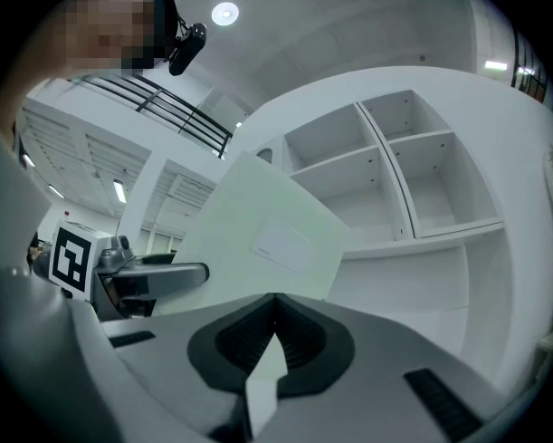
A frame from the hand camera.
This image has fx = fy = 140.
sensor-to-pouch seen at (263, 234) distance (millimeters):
178
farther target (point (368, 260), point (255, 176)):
point (368, 260)
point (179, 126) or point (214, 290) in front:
point (214, 290)
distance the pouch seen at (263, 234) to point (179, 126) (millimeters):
2685
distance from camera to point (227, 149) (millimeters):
2114
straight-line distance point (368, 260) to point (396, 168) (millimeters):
356
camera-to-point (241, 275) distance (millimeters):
156
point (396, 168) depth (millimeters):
303
